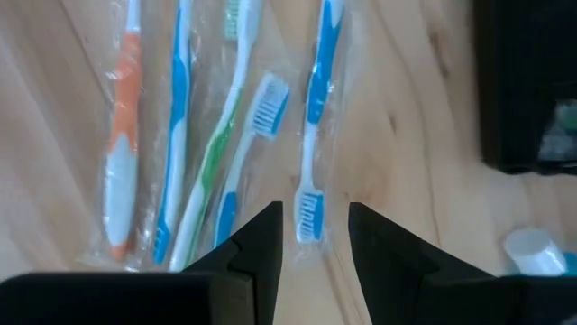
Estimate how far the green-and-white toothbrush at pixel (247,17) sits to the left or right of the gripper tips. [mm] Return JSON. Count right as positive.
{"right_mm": -31}
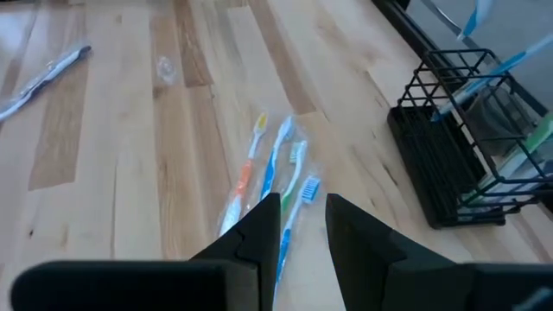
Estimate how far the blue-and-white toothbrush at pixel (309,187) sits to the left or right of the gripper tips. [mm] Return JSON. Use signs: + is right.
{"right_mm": 24}
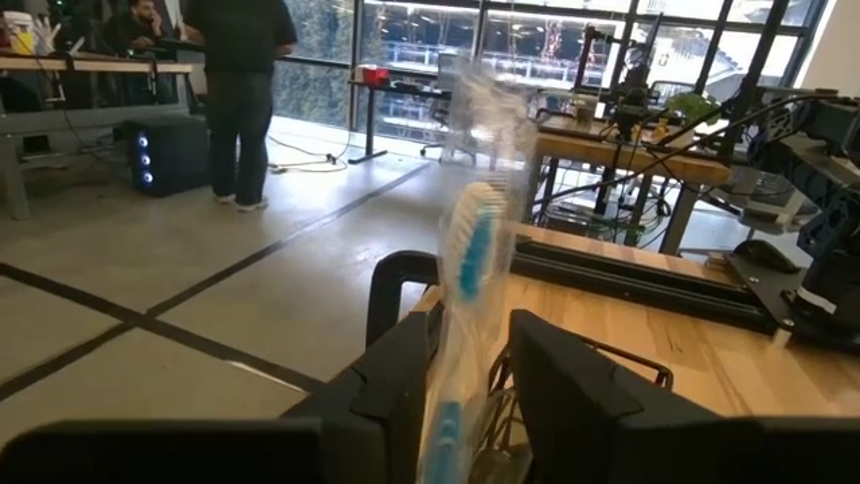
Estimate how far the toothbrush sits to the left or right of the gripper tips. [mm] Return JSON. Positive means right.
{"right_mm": 1}
